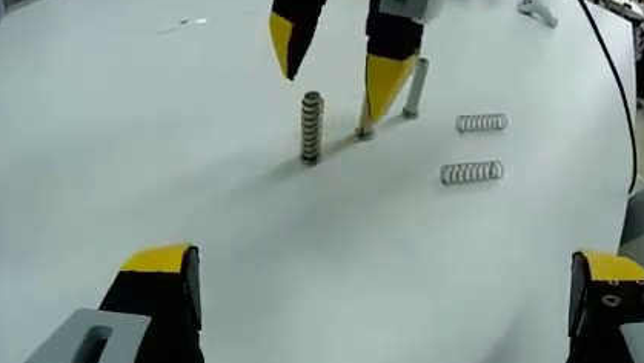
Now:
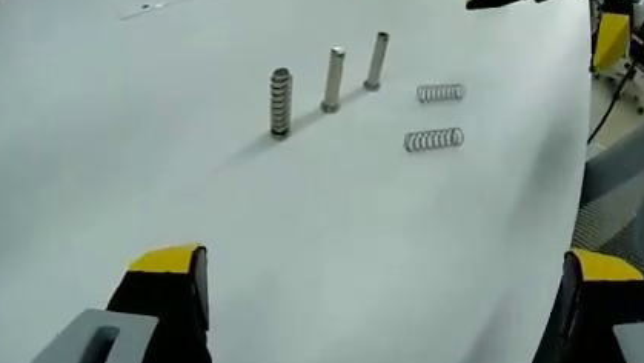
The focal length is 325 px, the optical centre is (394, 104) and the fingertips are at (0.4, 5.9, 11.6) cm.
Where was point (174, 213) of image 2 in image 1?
[193, 228]
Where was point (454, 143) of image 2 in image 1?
[493, 177]
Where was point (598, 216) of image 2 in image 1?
[639, 254]
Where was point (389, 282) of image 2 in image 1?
[412, 318]
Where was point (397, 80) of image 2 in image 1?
[436, 109]
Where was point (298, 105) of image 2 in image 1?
[330, 130]
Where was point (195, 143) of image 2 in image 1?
[222, 163]
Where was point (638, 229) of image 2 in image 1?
out of view
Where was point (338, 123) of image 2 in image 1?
[373, 151]
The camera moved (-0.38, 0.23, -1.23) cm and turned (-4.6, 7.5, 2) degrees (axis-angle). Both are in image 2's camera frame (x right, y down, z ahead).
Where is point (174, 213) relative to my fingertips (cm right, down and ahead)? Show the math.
In image 1: (193, 228)
Lens distortion: too large to triangulate
Depth ≈ 16.6 cm
Right of the camera ≈ -14.2 cm
Down from the camera ≈ 7.0 cm
From the fingertips = (right, down, depth) - fingertips = (-14.2, 7.0, 16.6) - (0.4, 5.9, 11.6) = (-14.6, 1.1, 5.0) cm
Would closing now pinch that exact spot? no
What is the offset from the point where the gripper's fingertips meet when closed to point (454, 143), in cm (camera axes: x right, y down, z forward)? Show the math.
In image 1: (493, 177)
Lens distortion: small
With the camera's turn undone = (493, 177) rotated by (4.6, -7.5, -2) degrees = (449, 146)
Parallax in x = 449 - 454 = -5 px, too small to triangulate
Depth ≈ 28.0 cm
Right of the camera ≈ 5.3 cm
Down from the camera ≈ 3.5 cm
From the fingertips = (right, down, depth) - fingertips = (5.3, 3.5, 28.0) - (0.4, 5.9, 11.6) = (4.9, -2.4, 16.4) cm
Would closing now pinch that exact spot? no
